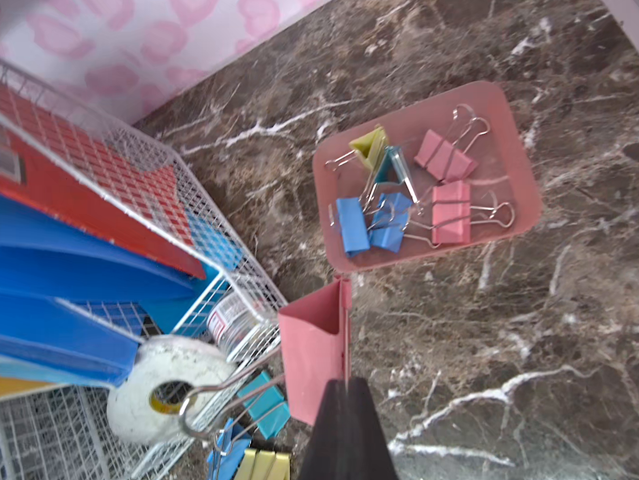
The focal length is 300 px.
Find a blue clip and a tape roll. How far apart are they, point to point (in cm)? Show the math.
Blue clip: at (391, 216), depth: about 28.6 cm
Tape roll: at (173, 357), depth: about 27.6 cm
Gap in the image plane: about 23.5 cm
Depth gap = 28.6 - 27.6 = 1.0 cm
Distance = sqrt(gap in the image plane^2 + depth gap^2) = sqrt(23.5^2 + 1.0^2) = 23.5 cm
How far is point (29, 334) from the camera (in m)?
0.220
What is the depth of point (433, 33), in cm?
33.8
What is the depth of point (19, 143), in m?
0.228
